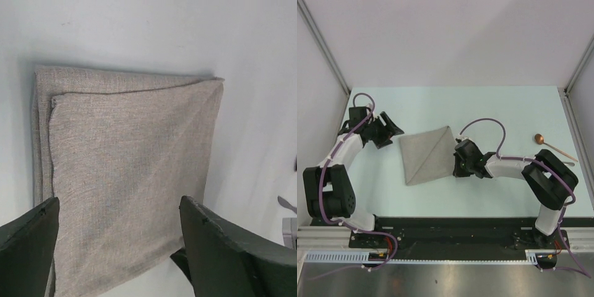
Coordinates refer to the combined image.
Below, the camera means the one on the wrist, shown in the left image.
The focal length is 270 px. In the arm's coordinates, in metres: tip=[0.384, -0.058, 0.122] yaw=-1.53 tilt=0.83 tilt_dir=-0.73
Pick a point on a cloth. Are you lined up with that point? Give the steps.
Cloth: pixel (118, 203)
Going straight down, the gripper lands at: (43, 157)
Gap right in the picture ≈ 0.080 m
Gap up in the picture ≈ -0.069 m
Picture right, in the arm's axes = (cos(yaw), sin(yaw)) = (cos(-1.53), sin(-1.53)) = (0.041, -0.999)
Picture up, in the arm's axes = (-sin(yaw), cos(yaw)) = (0.999, 0.041)
Move = gap right · picture right + gap up · picture up = 0.080 · (0.041, -0.999) + (-0.069) · (0.999, 0.041) = (-0.066, -0.083) m
Goal = tip + move = (0.384, -0.058) + (-0.066, -0.083) = (0.318, -0.141) m
Distance to move = √((-0.066)² + (-0.083)²) = 0.106 m
Lined up (within 0.02 m)? 0.106 ≥ 0.02, so no
